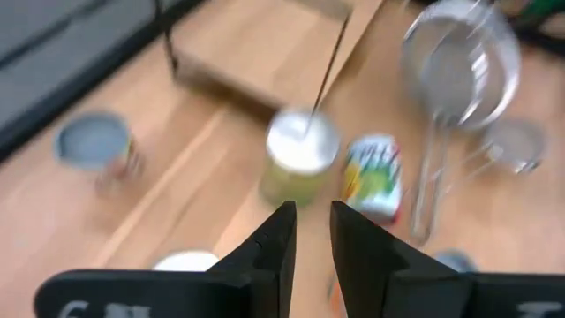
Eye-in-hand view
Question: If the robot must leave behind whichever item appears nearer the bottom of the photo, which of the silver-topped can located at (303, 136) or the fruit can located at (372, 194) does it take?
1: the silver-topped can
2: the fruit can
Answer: 1

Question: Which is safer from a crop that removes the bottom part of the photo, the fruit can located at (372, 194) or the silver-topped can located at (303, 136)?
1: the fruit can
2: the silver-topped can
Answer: 2

